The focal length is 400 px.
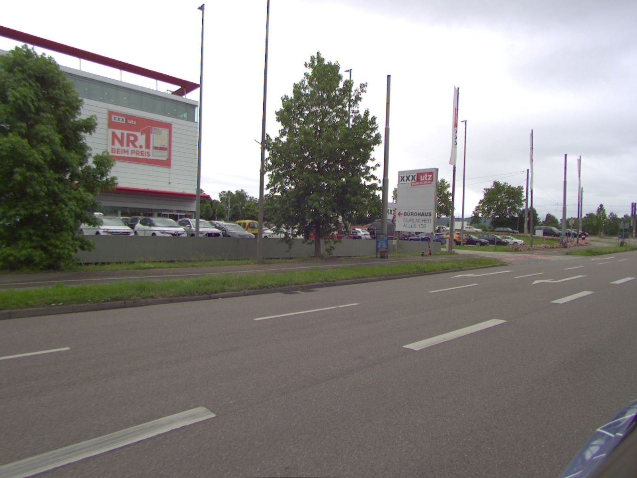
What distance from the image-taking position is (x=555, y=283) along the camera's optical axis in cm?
1325

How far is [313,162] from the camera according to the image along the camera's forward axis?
61.5ft

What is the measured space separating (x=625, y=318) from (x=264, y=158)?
13077 millimetres

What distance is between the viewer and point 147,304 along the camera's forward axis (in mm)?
8536

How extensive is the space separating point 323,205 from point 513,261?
12.3 meters

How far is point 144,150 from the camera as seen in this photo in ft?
230

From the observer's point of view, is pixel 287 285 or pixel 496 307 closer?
pixel 496 307

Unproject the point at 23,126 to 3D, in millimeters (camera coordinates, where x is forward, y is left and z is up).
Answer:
(10671, 8397, 3083)

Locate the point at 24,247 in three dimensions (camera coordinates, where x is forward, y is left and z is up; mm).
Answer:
(11007, 8586, -231)

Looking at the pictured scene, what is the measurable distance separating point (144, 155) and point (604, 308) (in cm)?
7377

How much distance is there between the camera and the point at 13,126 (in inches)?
404

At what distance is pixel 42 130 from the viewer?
10429 millimetres

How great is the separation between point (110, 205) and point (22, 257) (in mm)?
62348

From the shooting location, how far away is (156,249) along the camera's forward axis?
2020 centimetres

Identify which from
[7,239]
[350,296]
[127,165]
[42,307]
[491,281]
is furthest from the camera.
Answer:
[127,165]

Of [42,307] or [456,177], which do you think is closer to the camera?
[42,307]

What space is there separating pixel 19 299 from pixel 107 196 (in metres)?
66.8

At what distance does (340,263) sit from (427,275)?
150 inches

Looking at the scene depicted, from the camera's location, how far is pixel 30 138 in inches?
464

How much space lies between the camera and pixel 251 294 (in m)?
10.4

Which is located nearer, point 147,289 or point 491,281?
point 147,289

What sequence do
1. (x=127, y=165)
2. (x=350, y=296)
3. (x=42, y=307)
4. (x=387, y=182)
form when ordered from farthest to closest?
(x=127, y=165)
(x=387, y=182)
(x=350, y=296)
(x=42, y=307)

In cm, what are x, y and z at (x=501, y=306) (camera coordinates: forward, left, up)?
(888, -394, -140)
